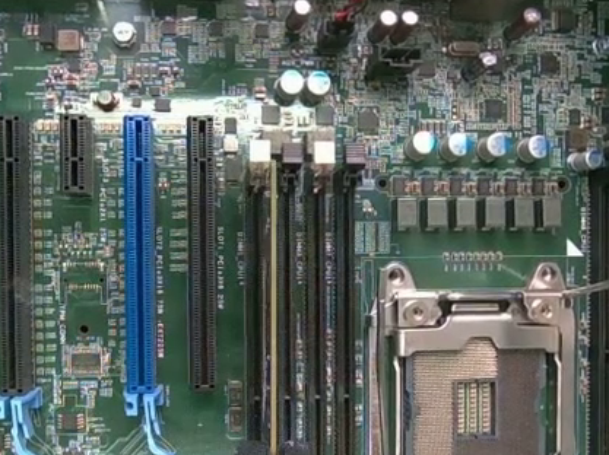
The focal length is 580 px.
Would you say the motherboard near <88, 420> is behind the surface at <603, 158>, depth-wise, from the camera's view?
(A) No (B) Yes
A
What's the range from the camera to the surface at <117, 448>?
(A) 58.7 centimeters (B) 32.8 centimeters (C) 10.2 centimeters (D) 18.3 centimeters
D
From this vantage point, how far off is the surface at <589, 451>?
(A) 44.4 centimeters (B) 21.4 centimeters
B
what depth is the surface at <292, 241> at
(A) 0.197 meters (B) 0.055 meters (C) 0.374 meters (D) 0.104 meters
A
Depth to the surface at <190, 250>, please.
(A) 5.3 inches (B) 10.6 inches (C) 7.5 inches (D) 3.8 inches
C
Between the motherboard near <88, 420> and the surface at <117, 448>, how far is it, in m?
0.014 meters.
